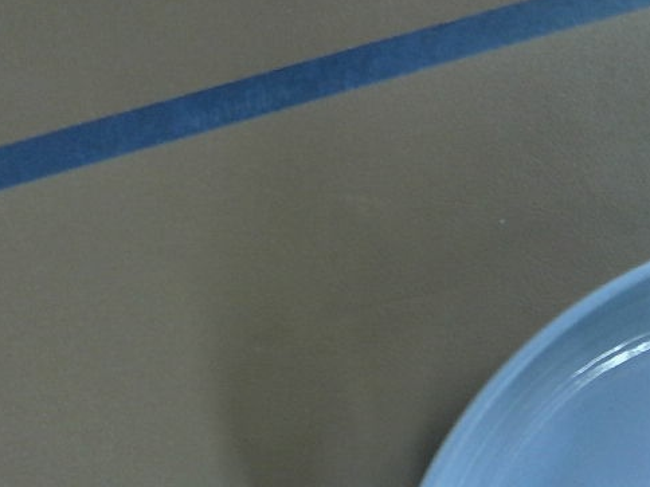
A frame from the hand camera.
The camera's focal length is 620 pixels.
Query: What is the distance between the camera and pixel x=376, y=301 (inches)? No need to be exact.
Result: 6 inches
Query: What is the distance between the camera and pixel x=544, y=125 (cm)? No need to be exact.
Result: 16 centimeters
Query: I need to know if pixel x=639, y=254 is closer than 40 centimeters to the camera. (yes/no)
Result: Yes
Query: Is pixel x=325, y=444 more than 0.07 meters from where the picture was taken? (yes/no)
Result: Yes
